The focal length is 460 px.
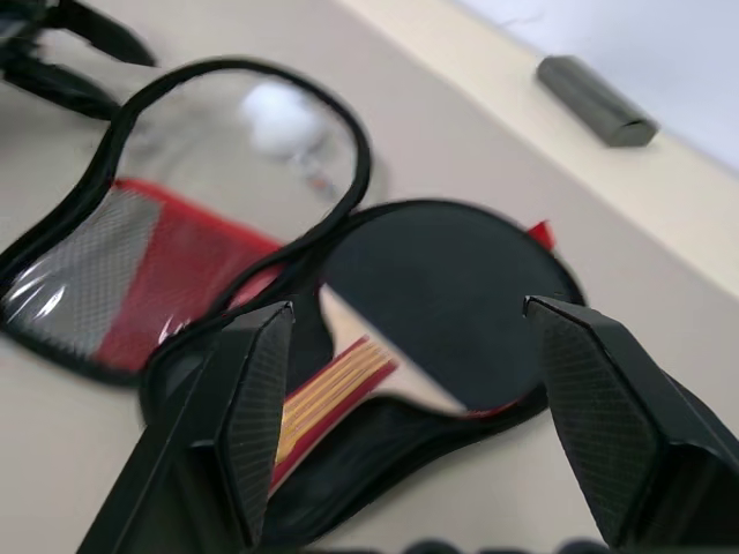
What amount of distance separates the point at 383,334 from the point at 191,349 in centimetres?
10.1

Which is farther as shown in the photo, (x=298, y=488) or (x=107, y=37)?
(x=107, y=37)

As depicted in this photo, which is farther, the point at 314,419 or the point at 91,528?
the point at 314,419

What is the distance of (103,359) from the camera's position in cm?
22.2

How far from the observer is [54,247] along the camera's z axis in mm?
254

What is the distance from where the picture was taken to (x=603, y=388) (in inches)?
2.81

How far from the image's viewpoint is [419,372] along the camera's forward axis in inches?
9.53

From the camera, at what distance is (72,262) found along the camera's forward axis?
25.3 cm

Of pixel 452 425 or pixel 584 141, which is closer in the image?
pixel 452 425

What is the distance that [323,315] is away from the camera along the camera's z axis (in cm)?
25.3

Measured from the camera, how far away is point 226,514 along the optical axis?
64 millimetres

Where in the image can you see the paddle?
(439, 290)

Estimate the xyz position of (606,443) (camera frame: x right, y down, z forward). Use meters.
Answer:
(0.038, 0.026, 0.071)

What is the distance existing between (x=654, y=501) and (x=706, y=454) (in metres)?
0.011

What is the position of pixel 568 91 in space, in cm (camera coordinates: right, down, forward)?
(23.4, -21.2, 51.7)

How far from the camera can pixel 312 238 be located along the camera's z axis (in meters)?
0.283

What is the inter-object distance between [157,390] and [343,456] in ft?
0.291

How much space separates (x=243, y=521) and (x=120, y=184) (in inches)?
10.67
